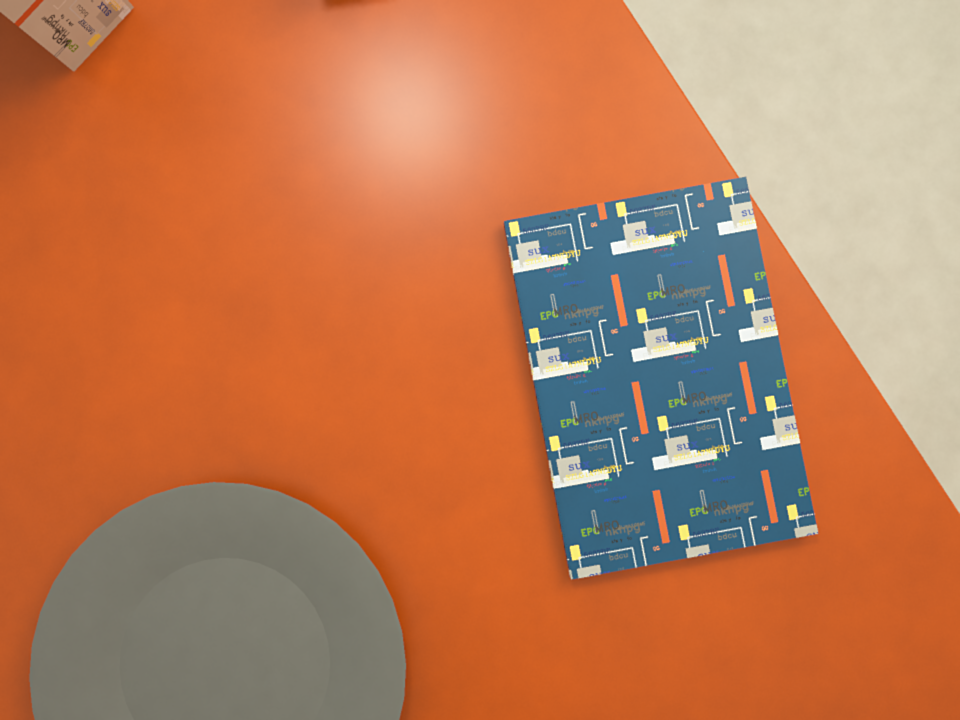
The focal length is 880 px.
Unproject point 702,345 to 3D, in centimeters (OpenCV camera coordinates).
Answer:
(14.7, -1.0, 57.8)

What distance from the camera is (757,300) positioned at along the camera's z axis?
0.58 meters

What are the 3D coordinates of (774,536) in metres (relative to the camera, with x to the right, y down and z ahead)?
(0.192, 0.115, 0.572)

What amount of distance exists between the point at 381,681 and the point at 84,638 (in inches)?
7.69

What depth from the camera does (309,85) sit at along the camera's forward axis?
0.60 metres

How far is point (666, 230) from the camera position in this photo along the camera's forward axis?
582 millimetres

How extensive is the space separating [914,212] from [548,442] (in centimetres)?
103.7

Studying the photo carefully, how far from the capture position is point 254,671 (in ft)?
1.89

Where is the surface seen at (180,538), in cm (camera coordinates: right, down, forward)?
(-19.6, 11.7, 57.4)

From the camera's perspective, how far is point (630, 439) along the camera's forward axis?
57.5cm

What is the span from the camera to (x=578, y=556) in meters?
0.57

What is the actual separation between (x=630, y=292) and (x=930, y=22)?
1103 millimetres

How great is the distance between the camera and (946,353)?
4.405ft

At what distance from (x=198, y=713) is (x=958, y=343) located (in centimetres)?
122.4

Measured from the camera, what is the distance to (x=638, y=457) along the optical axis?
0.57 m

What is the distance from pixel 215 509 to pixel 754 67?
1139mm

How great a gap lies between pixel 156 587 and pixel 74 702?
8.7cm

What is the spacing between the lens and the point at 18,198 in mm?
595
